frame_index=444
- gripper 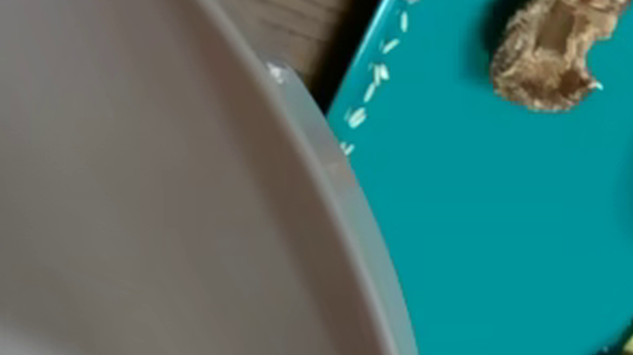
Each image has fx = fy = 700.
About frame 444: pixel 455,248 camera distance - 289 mm
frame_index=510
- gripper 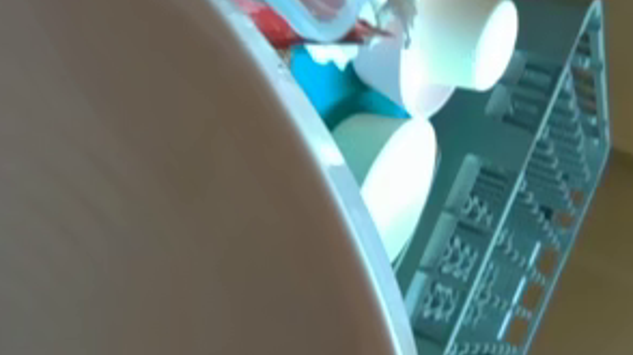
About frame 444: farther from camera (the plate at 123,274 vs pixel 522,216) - Pixel 522,216
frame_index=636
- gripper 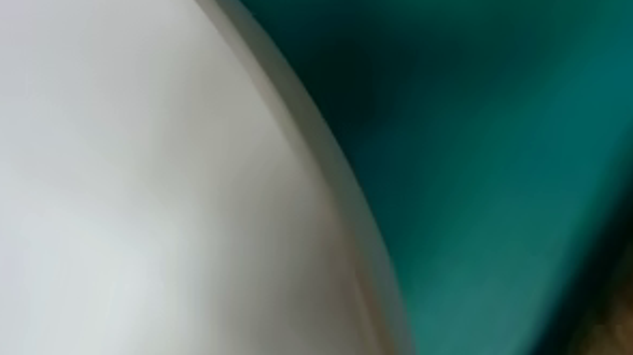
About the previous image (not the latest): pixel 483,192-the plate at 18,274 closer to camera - The plate at 18,274
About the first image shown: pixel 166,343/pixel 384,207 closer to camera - Pixel 166,343
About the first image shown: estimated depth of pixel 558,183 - 292 mm
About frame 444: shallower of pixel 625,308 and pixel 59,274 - Pixel 59,274
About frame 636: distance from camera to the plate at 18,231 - 120 mm
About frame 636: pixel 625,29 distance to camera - 123 mm
